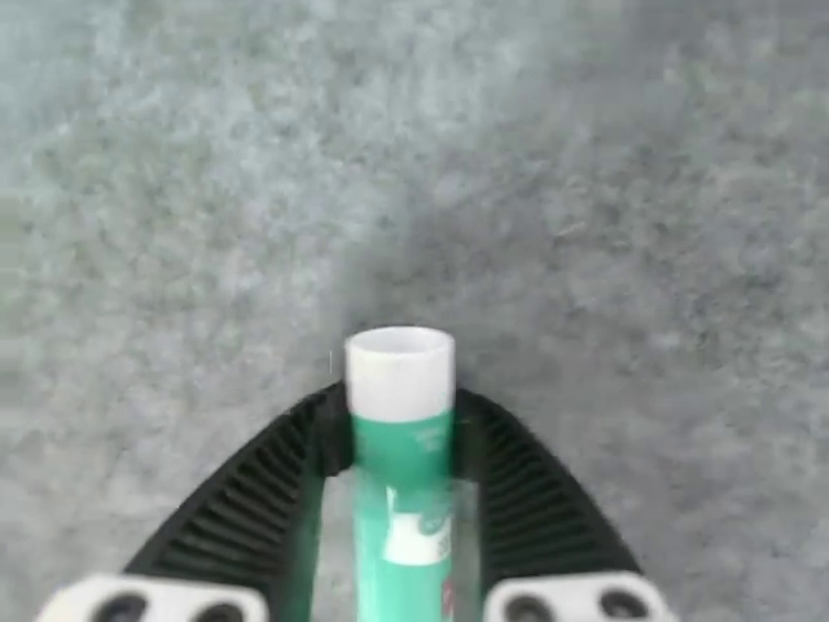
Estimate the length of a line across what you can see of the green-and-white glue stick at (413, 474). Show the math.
Real size: about 1.8 cm
Edge pixels: (356, 474), (450, 474)
Apparent size = 450 - 356 = 94 px
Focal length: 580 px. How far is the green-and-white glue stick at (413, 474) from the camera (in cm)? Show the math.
Distance = focal length * real size / apparent size = 580 * 1.8 / 94 = 11.1 cm
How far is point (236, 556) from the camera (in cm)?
8.2
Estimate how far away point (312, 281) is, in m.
0.119
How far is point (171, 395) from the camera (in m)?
0.124
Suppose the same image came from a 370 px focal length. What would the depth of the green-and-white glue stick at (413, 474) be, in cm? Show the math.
Distance = focal length * real size / apparent size = 370 * 1.8 / 94 = 7.1 cm
